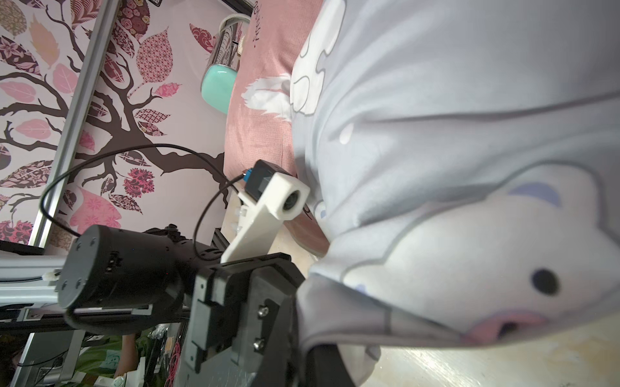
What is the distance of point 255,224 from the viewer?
0.593 ft

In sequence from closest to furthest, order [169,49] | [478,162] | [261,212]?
[478,162] < [261,212] < [169,49]

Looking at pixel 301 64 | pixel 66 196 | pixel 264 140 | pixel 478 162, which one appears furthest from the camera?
pixel 66 196

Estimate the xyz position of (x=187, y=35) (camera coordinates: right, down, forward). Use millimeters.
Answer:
(-369, -455, 688)

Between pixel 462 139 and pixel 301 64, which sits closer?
pixel 462 139

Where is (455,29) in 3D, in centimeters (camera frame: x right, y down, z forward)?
(4.8, -4.7, 6.8)

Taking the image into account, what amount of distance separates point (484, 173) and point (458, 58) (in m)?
0.034

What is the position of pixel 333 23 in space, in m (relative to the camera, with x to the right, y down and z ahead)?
(0.019, -0.103, 0.145)

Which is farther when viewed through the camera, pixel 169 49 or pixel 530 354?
pixel 169 49

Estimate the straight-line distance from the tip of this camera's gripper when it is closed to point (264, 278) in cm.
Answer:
7.1

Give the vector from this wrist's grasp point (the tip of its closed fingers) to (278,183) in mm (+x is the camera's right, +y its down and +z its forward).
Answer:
(-21, -55, 80)

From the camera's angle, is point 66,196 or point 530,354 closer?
point 530,354

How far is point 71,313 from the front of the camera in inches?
6.14

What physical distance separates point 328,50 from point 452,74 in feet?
0.340

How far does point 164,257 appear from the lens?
190 millimetres

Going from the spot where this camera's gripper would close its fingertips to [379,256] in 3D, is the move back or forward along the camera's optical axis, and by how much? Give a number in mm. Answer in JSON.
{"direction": "back", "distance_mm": 21}

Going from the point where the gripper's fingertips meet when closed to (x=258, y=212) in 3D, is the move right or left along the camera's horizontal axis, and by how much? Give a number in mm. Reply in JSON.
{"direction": "left", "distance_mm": 38}

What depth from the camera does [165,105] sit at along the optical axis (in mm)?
680

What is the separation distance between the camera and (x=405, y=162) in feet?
0.235

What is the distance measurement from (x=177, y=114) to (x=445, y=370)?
83.0cm

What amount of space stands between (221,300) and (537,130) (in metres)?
0.173

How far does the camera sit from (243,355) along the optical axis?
0.153m

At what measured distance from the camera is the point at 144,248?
0.179 m

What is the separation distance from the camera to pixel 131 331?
18.7cm

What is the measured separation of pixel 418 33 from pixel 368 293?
0.086 metres

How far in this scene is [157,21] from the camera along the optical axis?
639 mm

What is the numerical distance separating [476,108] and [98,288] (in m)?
0.232
